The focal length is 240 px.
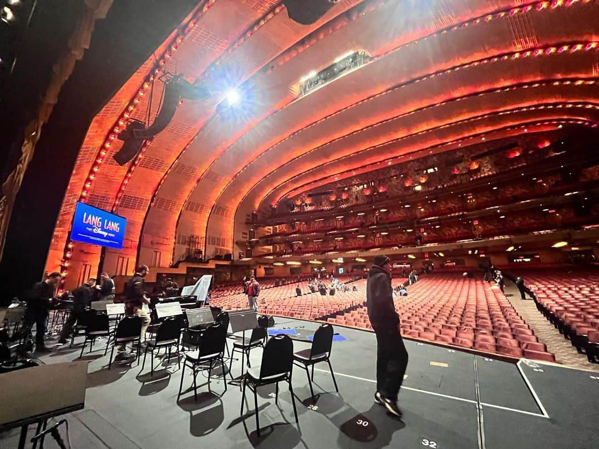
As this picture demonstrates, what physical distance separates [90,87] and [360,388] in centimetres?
558

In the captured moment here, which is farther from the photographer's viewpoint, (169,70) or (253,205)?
(253,205)

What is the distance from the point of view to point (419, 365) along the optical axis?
150 inches

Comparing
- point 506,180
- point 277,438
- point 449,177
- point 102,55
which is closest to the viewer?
point 277,438

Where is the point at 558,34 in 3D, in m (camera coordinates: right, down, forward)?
(11.50, -8.45, 10.51)

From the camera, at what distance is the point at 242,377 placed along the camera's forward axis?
3.47 meters

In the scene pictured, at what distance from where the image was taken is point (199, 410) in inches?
105

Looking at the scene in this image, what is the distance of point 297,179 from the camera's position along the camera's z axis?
1086 inches

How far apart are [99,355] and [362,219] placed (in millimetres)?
26815

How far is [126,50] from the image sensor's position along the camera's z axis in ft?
9.46

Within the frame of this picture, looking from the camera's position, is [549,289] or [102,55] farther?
[549,289]

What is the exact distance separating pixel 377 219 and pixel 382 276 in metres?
25.6

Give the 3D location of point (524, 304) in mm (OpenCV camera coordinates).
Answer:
(8694, 3069, 9133)

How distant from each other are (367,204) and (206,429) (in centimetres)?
2647

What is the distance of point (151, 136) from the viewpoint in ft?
36.3

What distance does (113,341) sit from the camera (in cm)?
408

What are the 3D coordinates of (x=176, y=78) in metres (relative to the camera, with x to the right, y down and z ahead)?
(-5.31, -6.27, 10.20)

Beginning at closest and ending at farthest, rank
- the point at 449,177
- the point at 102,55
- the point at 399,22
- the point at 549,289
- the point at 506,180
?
the point at 102,55, the point at 549,289, the point at 399,22, the point at 506,180, the point at 449,177

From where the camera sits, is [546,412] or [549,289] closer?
[546,412]

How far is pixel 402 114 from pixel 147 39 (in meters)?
17.4

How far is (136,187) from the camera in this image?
16.5m

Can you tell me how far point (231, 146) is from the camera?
61.6 ft

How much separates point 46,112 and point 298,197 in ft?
103
